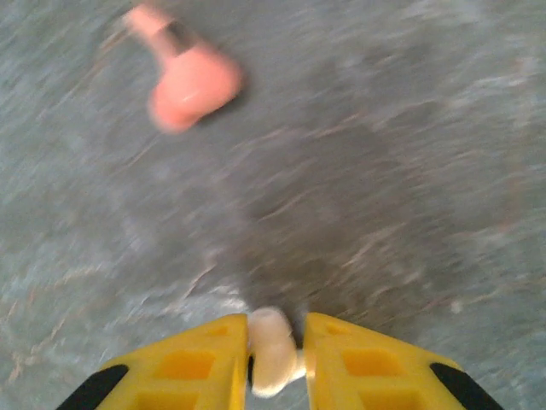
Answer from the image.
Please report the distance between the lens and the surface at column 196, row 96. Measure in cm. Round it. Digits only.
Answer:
7
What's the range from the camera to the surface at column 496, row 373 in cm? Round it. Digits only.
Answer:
9
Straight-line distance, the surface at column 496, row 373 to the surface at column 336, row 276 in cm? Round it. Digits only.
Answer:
5
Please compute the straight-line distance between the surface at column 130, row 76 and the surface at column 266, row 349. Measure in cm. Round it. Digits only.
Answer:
8
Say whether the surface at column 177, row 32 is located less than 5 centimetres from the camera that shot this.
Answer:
No
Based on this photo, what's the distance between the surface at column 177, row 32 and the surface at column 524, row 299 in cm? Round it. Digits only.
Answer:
10
